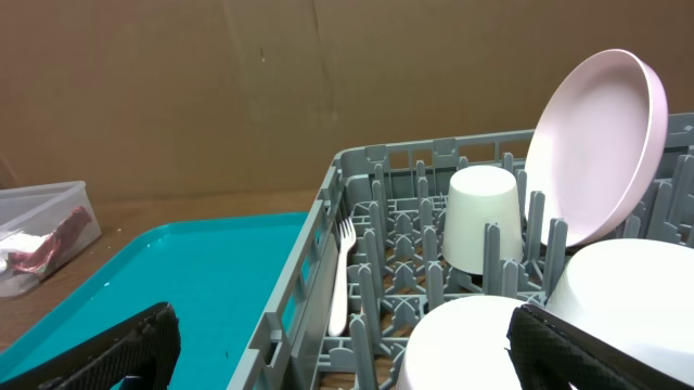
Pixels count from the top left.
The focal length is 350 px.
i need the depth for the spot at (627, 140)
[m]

0.284 metres

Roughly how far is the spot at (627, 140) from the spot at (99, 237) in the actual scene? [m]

0.744 metres

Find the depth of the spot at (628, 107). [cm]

28.8 centimetres

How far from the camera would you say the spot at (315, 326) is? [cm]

29.4 centimetres

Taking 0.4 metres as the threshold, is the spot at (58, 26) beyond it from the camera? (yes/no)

Yes

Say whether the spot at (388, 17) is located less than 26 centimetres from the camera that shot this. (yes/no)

No

